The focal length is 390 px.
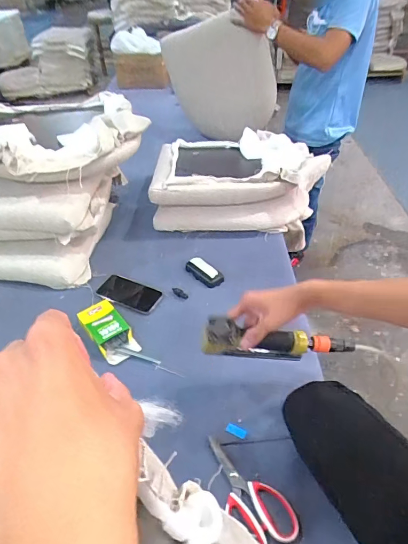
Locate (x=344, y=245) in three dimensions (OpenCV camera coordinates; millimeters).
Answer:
(800, -151, 2200)

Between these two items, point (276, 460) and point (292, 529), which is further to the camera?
point (276, 460)

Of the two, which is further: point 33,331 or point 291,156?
point 291,156

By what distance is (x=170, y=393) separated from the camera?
746 mm

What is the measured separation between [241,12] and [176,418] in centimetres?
159.1

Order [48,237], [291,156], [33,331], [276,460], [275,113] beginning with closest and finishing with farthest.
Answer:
[33,331]
[276,460]
[48,237]
[291,156]
[275,113]

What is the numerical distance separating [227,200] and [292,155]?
361 mm

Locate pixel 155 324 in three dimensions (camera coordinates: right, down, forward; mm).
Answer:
(-112, 122, 894)

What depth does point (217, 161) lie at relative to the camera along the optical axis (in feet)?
4.351

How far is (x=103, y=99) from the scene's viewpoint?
4.298ft

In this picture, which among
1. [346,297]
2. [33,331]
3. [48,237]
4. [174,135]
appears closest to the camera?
[33,331]

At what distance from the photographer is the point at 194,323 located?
91.3cm

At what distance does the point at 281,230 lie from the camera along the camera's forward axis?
1.126 meters

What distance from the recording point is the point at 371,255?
2.110 meters

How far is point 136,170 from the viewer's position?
1400mm

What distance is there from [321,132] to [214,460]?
1.284m

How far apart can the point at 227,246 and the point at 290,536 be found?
26.92 inches

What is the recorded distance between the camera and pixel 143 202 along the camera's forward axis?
1377 millimetres

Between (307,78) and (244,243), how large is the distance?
2.254ft

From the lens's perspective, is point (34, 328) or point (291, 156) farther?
point (291, 156)

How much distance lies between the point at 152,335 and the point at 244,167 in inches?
28.33

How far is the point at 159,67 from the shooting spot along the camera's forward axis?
232.0 cm

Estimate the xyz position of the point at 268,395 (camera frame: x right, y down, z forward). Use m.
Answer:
(0.124, 0.237, 0.742)
